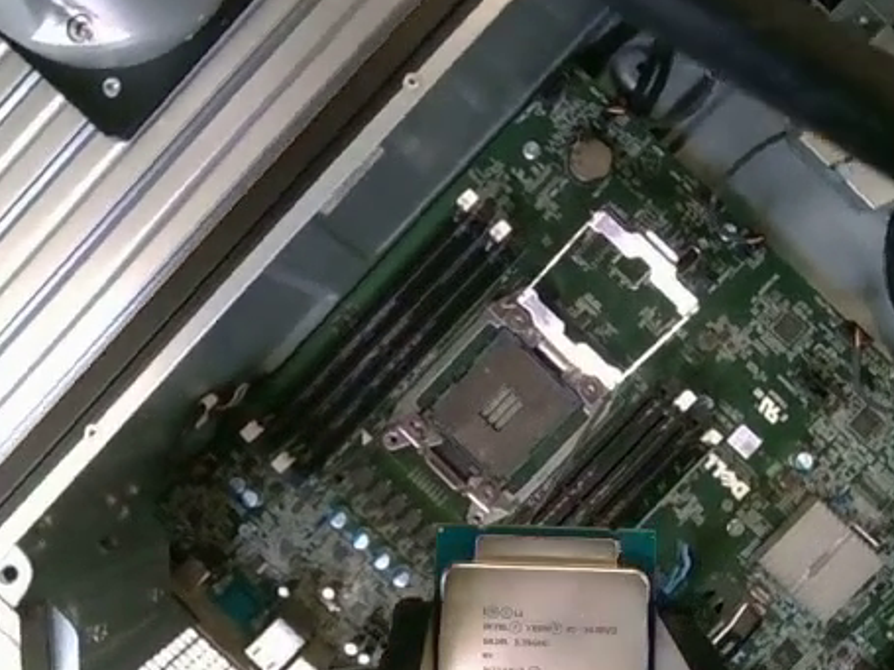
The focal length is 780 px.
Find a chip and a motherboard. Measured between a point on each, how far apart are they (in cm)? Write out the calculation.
Chip: pixel (511, 401), depth: about 37.1 cm
Motherboard: pixel (586, 348), depth: about 36.0 cm
Gap in the image plane: about 4.2 cm
Depth gap = 37.1 - 36.0 = 1.1 cm
Total distance = sqrt(gap in the image plane^2 + depth gap^2) = sqrt(4.2^2 + 1.1^2) = 4.3 cm
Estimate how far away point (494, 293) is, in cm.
37.0
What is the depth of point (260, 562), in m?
0.38
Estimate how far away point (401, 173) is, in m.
0.28
